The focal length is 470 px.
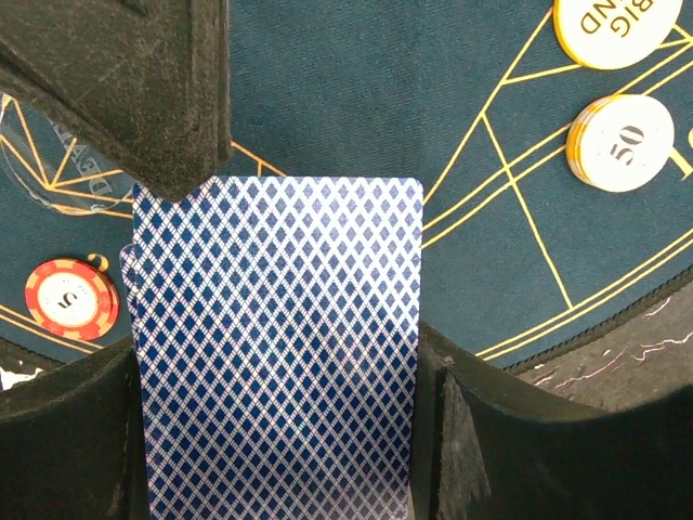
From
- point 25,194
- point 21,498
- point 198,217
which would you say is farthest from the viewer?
point 25,194

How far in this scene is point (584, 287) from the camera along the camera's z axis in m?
0.240

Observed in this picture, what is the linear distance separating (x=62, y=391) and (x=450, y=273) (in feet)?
0.590

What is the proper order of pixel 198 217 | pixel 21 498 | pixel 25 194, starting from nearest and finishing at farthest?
pixel 21 498 → pixel 198 217 → pixel 25 194

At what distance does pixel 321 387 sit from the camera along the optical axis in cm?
10.7

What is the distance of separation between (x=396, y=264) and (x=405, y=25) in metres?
0.129

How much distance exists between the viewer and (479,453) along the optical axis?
73 millimetres

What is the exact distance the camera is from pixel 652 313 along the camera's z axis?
0.831 ft

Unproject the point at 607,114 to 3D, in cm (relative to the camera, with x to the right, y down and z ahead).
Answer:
(10.9, -6.1, 20.3)

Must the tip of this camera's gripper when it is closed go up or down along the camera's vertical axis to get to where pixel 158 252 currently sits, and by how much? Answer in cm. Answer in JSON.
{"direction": "up", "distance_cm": 2.1}

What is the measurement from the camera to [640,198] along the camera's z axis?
0.228 metres

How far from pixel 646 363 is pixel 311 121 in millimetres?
221

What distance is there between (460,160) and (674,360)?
16.9 cm

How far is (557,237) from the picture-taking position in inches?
9.07

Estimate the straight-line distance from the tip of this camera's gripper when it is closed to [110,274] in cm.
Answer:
11.7

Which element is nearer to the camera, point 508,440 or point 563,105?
point 508,440

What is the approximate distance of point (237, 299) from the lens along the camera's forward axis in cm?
9.9

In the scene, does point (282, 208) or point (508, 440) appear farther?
point (282, 208)

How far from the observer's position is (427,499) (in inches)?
4.07

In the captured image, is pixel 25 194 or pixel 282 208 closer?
pixel 282 208

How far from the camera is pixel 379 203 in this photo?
0.344 ft

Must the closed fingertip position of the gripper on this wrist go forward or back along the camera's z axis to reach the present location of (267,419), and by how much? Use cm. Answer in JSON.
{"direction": "back", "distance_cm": 4.3}

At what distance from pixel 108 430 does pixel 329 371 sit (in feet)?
0.154

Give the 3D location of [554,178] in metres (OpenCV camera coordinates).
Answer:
(0.095, -0.037, 0.222)

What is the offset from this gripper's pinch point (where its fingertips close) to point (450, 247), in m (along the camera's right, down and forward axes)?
(0.067, -0.025, 0.075)

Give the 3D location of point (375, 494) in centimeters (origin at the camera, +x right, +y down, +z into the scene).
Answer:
(0.7, 5.8, 11.6)

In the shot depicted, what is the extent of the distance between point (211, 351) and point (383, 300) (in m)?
0.040
